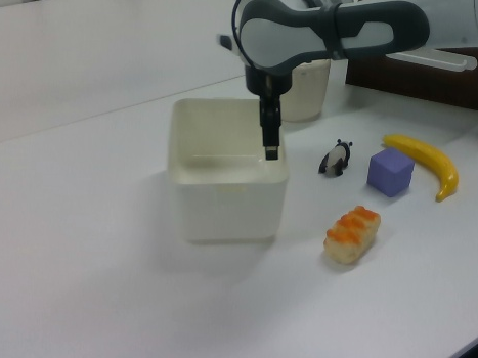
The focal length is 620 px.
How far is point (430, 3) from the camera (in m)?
0.675
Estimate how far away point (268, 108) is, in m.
0.968
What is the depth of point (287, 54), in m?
0.768
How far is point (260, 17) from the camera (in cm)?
76.5
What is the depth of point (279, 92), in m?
0.966
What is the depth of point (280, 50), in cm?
76.6
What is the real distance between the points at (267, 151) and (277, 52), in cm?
27.1
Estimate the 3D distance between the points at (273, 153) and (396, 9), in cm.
40.0
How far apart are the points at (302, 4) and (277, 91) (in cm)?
20.8
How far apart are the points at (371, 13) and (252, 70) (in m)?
0.301
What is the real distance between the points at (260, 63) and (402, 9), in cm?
20.6
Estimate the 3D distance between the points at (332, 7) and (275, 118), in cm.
26.8
